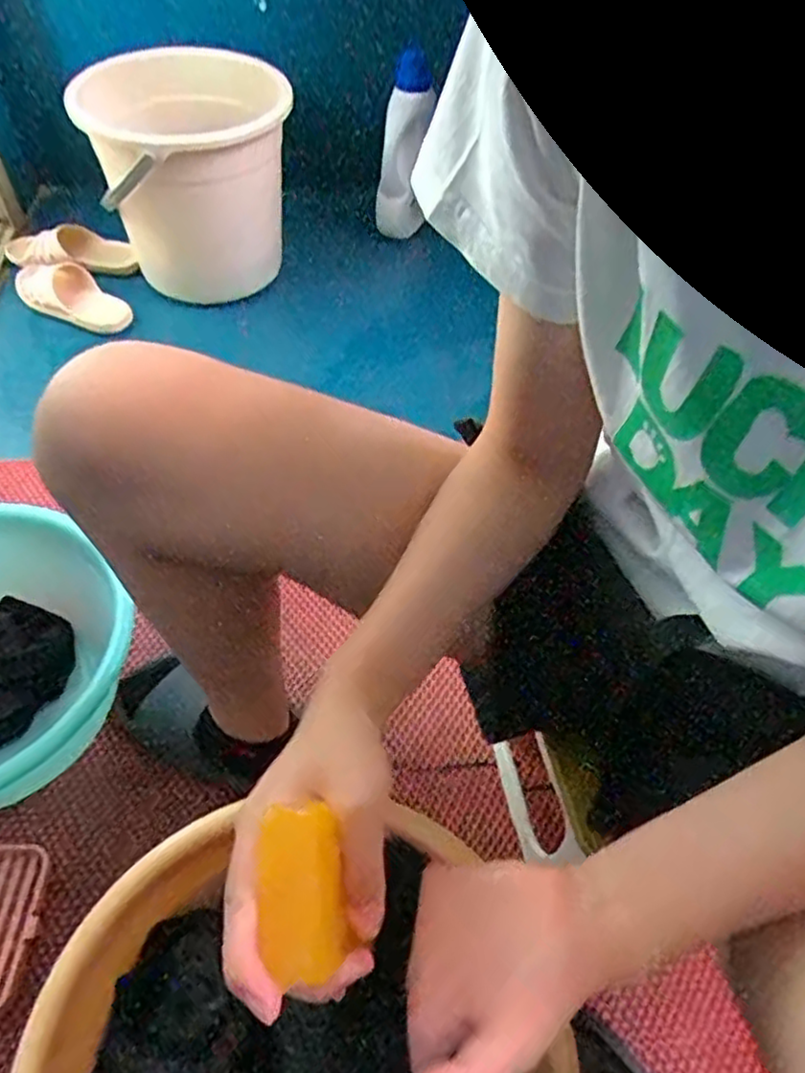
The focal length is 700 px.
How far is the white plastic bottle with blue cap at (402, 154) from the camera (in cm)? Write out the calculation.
Edge pixels: (417, 47), (396, 239)
Real size ≈ 34.3 cm
Apparent size = √((417 − 396)² + (239 − 47)²) = 193 px
Depth = focal length × real size ÷ apparent size = 700 × 34.3 ÷ 193 = 124.4 cm
